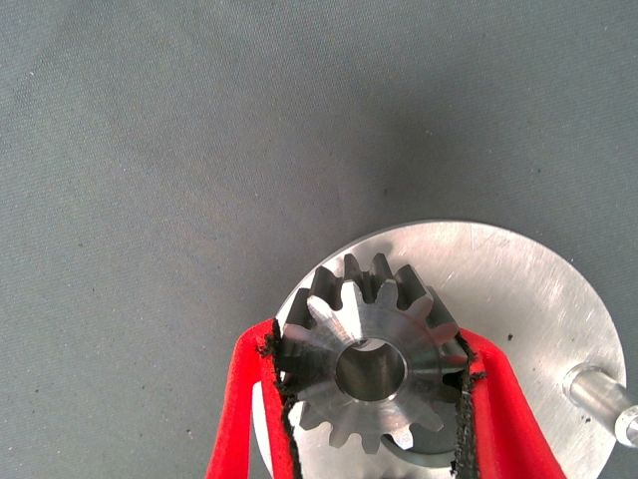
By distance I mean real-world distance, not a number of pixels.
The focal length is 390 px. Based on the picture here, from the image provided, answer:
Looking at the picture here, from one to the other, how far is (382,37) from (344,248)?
0.069 meters

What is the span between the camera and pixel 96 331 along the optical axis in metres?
0.139

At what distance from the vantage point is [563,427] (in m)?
0.144

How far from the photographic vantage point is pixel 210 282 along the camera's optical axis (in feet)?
0.447

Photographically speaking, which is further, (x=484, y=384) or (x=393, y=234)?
(x=393, y=234)

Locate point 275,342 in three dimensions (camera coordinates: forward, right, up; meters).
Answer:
(0.087, -0.011, -0.022)

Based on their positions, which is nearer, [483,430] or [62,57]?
[483,430]

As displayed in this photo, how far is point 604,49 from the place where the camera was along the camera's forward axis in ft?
0.407

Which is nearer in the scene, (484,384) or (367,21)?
(484,384)

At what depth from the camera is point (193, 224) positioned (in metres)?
0.132

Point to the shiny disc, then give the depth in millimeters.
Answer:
[518,299], 133 millimeters

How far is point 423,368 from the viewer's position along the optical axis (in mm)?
84

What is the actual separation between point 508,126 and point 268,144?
80 mm

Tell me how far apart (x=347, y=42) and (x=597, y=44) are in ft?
0.265

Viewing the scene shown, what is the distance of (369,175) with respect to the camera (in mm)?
130

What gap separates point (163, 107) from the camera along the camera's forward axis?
125 mm

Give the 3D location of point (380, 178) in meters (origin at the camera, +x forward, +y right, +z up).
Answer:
(0.131, 0.018, 0.022)

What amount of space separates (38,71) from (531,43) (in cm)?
15.8
